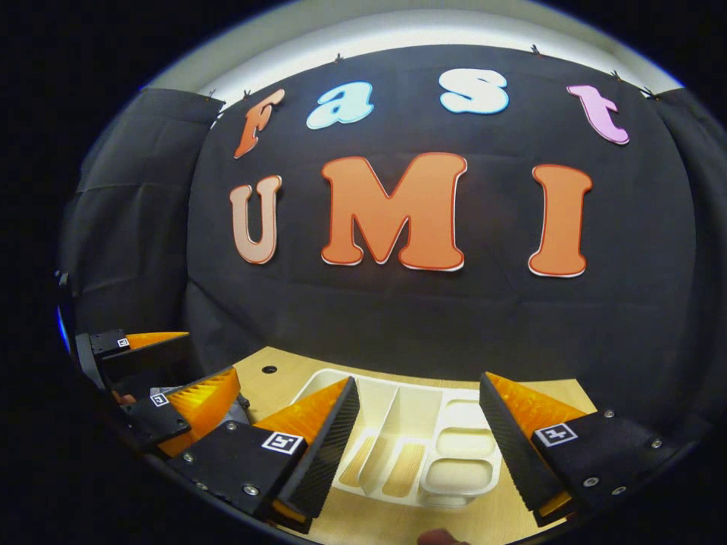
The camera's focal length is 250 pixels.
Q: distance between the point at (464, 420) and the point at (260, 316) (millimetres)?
726
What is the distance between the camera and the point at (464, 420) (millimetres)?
265
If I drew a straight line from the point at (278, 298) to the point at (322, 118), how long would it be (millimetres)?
628
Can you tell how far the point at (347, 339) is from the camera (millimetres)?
682
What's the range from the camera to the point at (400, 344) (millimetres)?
616
